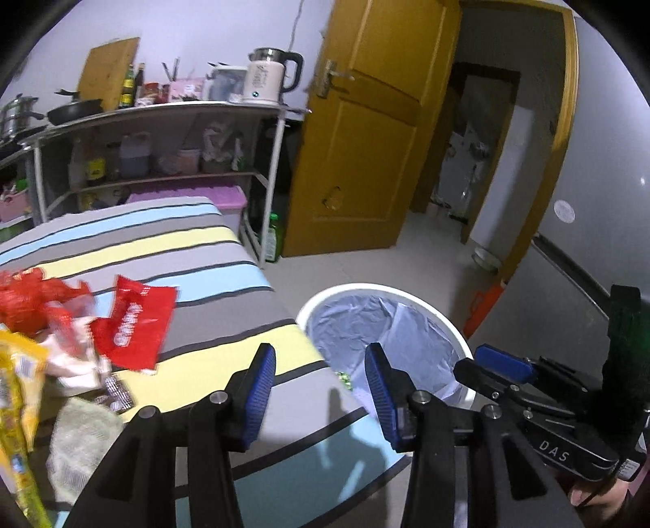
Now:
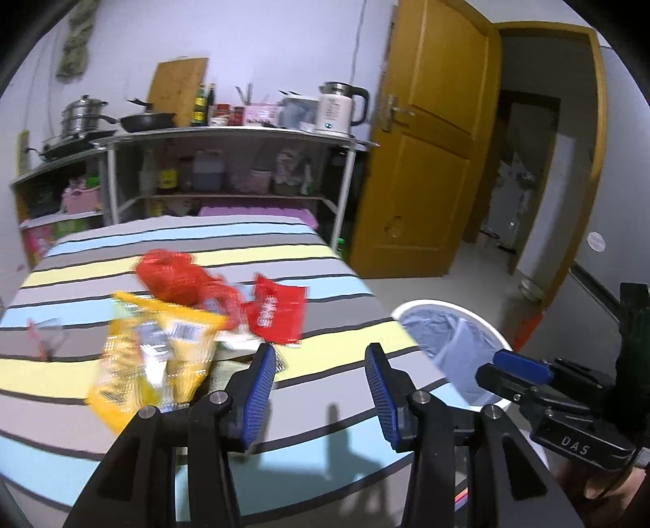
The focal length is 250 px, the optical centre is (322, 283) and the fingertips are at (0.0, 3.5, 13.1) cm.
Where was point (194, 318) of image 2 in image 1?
[30, 350]
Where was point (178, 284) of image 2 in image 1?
[17, 311]
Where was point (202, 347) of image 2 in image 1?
[34, 388]
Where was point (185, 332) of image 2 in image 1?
[26, 368]
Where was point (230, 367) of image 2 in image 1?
[73, 407]
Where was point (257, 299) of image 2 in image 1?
[116, 310]
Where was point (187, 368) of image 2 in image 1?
[26, 413]
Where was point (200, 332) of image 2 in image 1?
[34, 369]
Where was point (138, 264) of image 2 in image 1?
out of view
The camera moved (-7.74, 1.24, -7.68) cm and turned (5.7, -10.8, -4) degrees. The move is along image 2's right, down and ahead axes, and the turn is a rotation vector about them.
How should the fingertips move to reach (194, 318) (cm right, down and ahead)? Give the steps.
Same point in image 1: (30, 350)
Lens distortion: too large to triangulate
Depth ≈ 17.3 cm
Right of the camera ≈ -9.8 cm
Down from the camera ≈ 2.6 cm
From the fingertips = (right, down, depth) - fingertips = (-9.8, 2.6, 17.3) - (0.0, 3.5, 13.1) = (-9.8, -0.9, 4.2) cm
Between the fingers? no
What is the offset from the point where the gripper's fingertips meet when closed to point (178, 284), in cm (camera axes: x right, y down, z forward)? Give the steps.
Same point in image 1: (17, 311)
Lens distortion: too large to triangulate
Depth ≈ 18.1 cm
Right of the camera ≈ -11.8 cm
Down from the camera ≈ 0.0 cm
From the fingertips = (right, down, depth) - fingertips = (-11.8, 0.0, 18.1) - (0.0, 3.5, 13.1) = (-11.8, -3.5, 5.0) cm
Between the fingers? no
